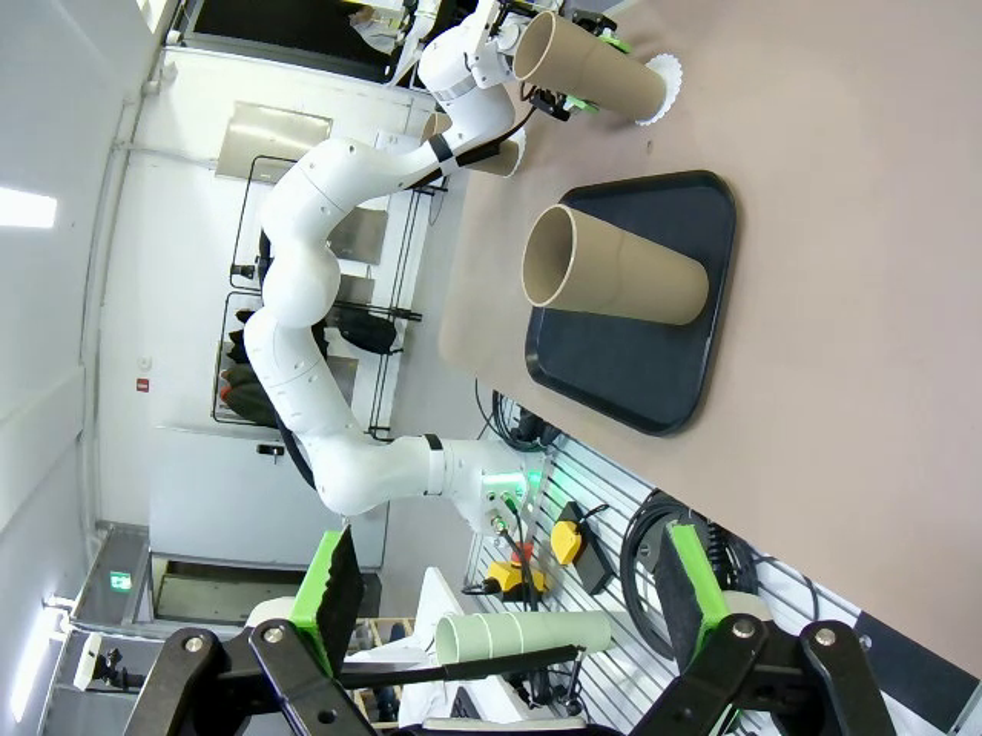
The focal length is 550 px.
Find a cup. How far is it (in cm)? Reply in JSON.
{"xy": [614, 279], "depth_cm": 43.3}
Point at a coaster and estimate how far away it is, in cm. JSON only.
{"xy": [672, 71], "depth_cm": 54.7}
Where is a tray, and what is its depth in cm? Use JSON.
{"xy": [652, 385], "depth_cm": 54.8}
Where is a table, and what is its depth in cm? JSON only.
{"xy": [860, 339], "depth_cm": 34.1}
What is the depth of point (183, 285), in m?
3.76
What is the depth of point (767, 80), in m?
0.42
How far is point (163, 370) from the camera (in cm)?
384.1
